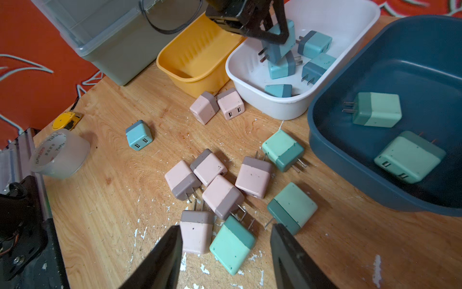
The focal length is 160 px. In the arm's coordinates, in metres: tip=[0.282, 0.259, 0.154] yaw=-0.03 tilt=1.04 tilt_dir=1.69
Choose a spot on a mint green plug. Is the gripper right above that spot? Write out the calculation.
Mint green plug: pixel (233, 243)
Spot straight below the gripper: (250, 241)
Error right in the image ~ -0.020 m
Error up in the image ~ -0.002 m
Image right, in the arm's axes = (cos(yaw), sin(yaw)) = (cos(-0.03), sin(-0.03)) = (1.000, -0.030)
Image up, in the arm's axes = (-sin(yaw), cos(yaw)) = (0.030, 1.000)
Move = error right * image right + error up * image up = -0.020 * (1.000, -0.030) + (-0.002) * (0.030, 1.000) = (-0.020, -0.001) m
Goal = tip + move = (0.282, 0.259) + (-0.020, -0.001) = (0.262, 0.258) m
Distance to move = sqrt((-0.020)**2 + (-0.001)**2) = 0.02002 m
Lined up (within 0.02 m)? 0.02002 >= 0.02, so no
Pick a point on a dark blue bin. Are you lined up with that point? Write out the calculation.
Dark blue bin: pixel (409, 62)
Spot straight below the gripper: (250, 241)
Error right in the image ~ 0.271 m
Error up in the image ~ 0.233 m
Image right, in the arm's axes = (cos(yaw), sin(yaw)) = (cos(-0.03), sin(-0.03)) = (1.000, -0.030)
Image up, in the arm's axes = (-sin(yaw), cos(yaw)) = (0.030, 1.000)
Move = error right * image right + error up * image up = 0.271 * (1.000, -0.030) + 0.233 * (0.030, 1.000) = (0.278, 0.225) m
Goal = tip + move = (0.282, 0.259) + (0.278, 0.225) = (0.560, 0.484) m
Distance to move = sqrt(0.278**2 + 0.225**2) = 0.358 m
Lined up (within 0.02 m)? 0.358 >= 0.02, so no
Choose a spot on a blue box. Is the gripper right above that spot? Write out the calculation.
Blue box: pixel (138, 134)
Spot straight below the gripper: (250, 241)
Error right in the image ~ -0.209 m
Error up in the image ~ 0.170 m
Image right, in the arm's axes = (cos(yaw), sin(yaw)) = (cos(-0.03), sin(-0.03)) = (1.000, -0.030)
Image up, in the arm's axes = (-sin(yaw), cos(yaw)) = (0.030, 1.000)
Move = error right * image right + error up * image up = -0.209 * (1.000, -0.030) + 0.170 * (0.030, 1.000) = (-0.204, 0.176) m
Goal = tip + move = (0.282, 0.259) + (-0.204, 0.176) = (0.078, 0.435) m
Distance to move = sqrt((-0.204)**2 + 0.176**2) = 0.269 m
Lined up (within 0.02 m)? 0.269 >= 0.02, so no
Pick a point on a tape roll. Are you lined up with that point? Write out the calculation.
Tape roll: pixel (58, 158)
Spot straight below the gripper: (250, 241)
Error right in the image ~ -0.376 m
Error up in the image ~ 0.134 m
Image right, in the arm's axes = (cos(yaw), sin(yaw)) = (cos(-0.03), sin(-0.03)) = (1.000, -0.030)
Image up, in the arm's axes = (-sin(yaw), cos(yaw)) = (0.030, 1.000)
Move = error right * image right + error up * image up = -0.376 * (1.000, -0.030) + 0.134 * (0.030, 1.000) = (-0.372, 0.145) m
Goal = tip + move = (0.282, 0.259) + (-0.372, 0.145) = (-0.090, 0.404) m
Distance to move = sqrt((-0.372)**2 + 0.145**2) = 0.399 m
Lined up (within 0.02 m)? 0.399 >= 0.02, so no
